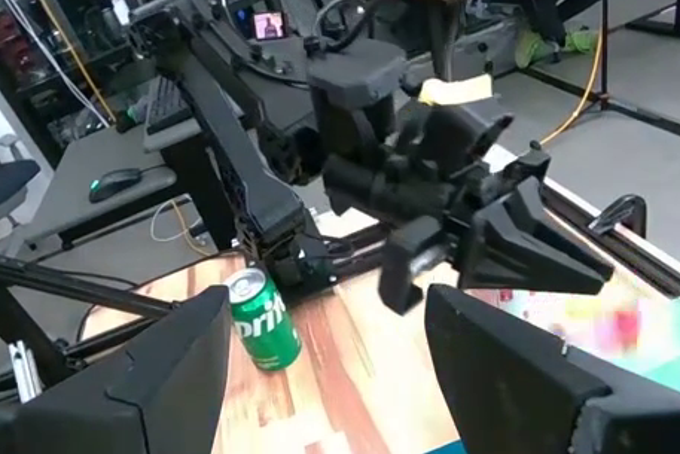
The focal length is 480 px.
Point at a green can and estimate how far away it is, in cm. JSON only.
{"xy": [265, 326], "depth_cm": 54.6}
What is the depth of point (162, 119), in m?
1.053
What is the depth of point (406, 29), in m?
3.473
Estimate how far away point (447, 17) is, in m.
2.412
